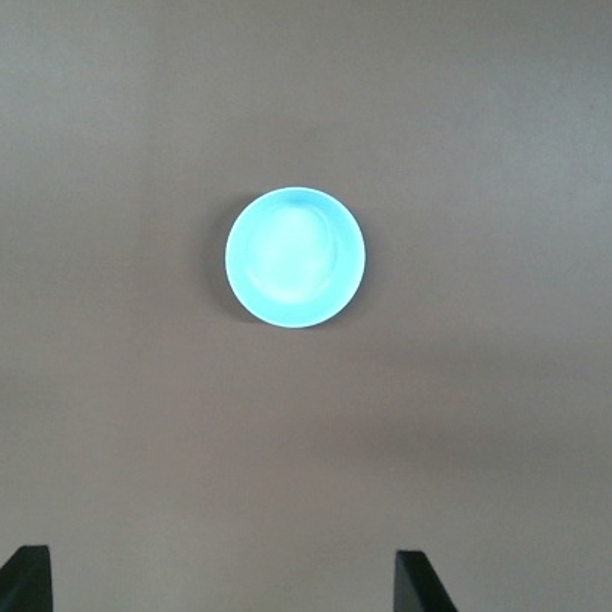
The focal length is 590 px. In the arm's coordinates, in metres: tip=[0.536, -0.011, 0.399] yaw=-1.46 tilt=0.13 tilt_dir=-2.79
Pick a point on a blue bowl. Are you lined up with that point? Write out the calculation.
Blue bowl: pixel (295, 248)
Spot straight below the gripper: (237, 310)
Gap right in the picture ≈ 0.054 m
Gap up in the picture ≈ 0.057 m
Picture right, in the arm's axes = (cos(yaw), sin(yaw)) = (cos(-1.46), sin(-1.46)) = (0.111, -0.994)
Picture up, in the arm's axes = (-sin(yaw), cos(yaw)) = (0.994, 0.111)
Move = gap right * picture right + gap up * picture up = 0.054 * (0.111, -0.994) + 0.057 * (0.994, 0.111) = (0.063, -0.047) m
Goal = tip + move = (0.536, -0.011) + (0.063, -0.047) = (0.599, -0.058) m
Distance to move = sqrt(0.063^2 + (-0.047)^2) = 0.079 m
Lined up (within 0.02 m)? 0.079 >= 0.02, so no
